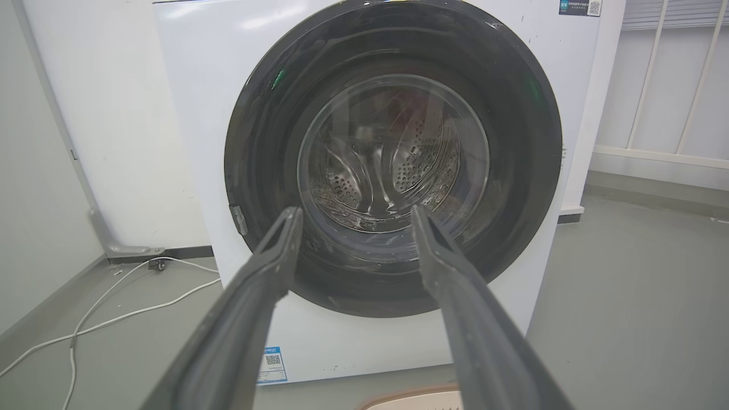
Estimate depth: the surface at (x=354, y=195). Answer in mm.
501
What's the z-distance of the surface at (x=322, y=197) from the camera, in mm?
485
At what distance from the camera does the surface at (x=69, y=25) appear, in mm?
780
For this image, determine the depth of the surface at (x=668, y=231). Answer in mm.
1117
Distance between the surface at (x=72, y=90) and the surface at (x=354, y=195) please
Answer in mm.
1055
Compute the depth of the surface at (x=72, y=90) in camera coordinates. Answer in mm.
858
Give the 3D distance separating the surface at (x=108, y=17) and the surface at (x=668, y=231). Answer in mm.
2194
